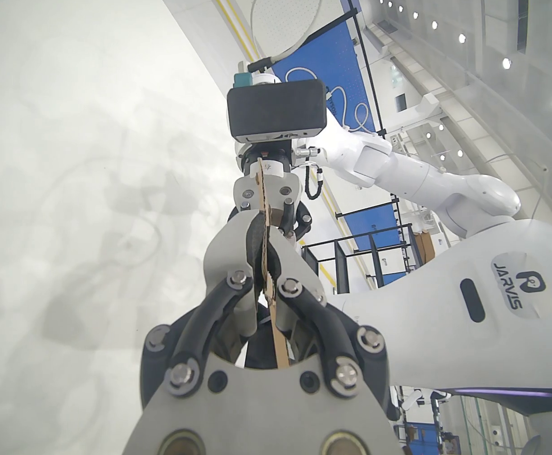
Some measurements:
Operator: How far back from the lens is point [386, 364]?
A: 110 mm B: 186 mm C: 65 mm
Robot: C
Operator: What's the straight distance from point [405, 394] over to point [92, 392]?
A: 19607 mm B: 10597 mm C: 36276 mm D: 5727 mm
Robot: D
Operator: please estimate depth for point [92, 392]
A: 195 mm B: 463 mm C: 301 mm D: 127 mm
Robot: A
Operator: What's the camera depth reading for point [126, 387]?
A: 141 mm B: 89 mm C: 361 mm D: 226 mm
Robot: D
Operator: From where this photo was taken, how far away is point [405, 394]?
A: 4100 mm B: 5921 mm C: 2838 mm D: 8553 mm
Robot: A
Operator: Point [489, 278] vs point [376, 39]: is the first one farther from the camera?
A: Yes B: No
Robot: B
